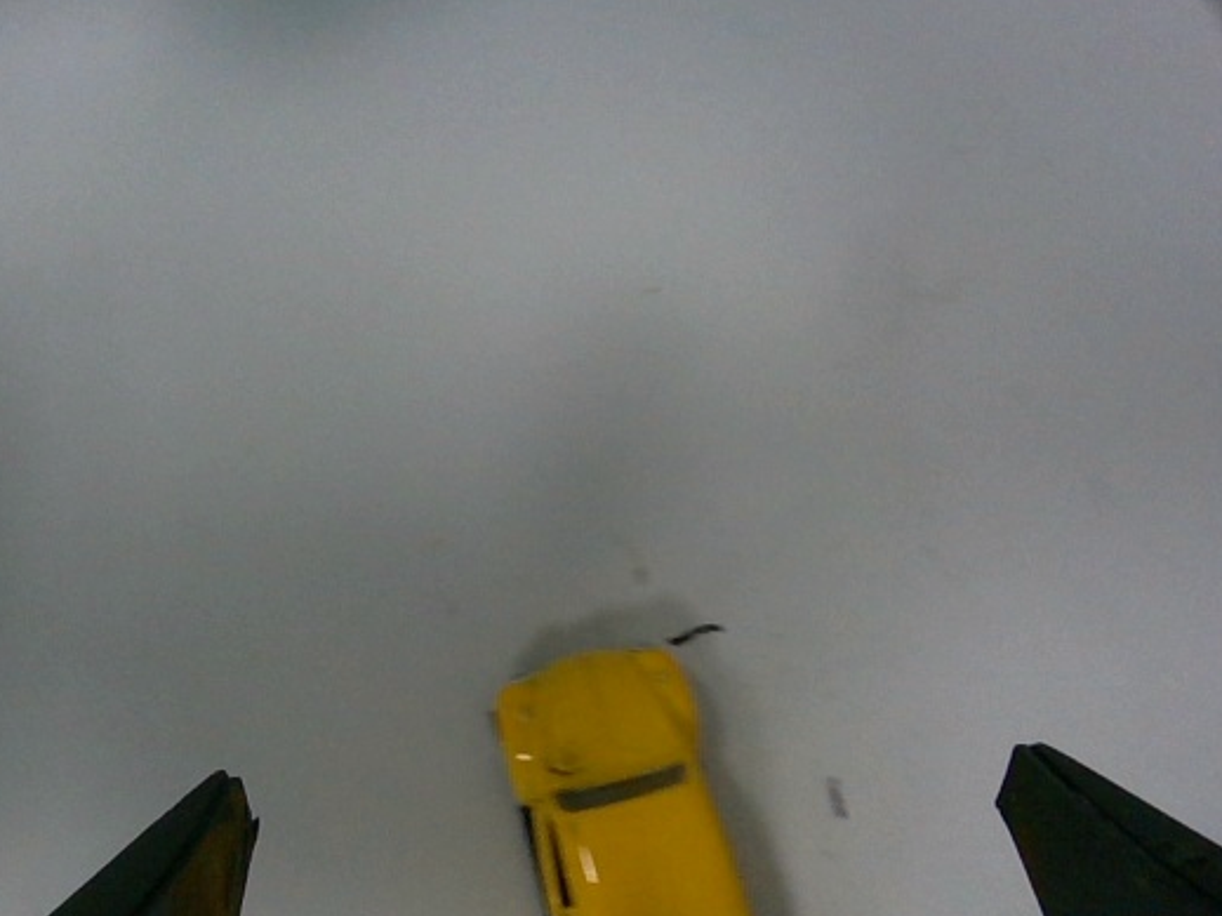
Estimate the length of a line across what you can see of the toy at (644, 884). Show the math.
True span: about 4.1 cm
Edges: (548, 914), (735, 856)
Apparent span = sqrt((735 - 548)^2 + (914 - 856)^2) = 196 px
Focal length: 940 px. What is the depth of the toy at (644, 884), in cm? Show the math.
Distance = focal length * true span / apparent span = 940 * 4.1 / 196 = 19.7 cm
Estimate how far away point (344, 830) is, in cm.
22.7
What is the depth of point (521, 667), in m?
0.244
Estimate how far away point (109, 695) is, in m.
0.237
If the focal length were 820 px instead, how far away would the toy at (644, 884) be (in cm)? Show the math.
Distance = focal length * true span / apparent span = 820 * 4.1 / 196 = 17.2 cm
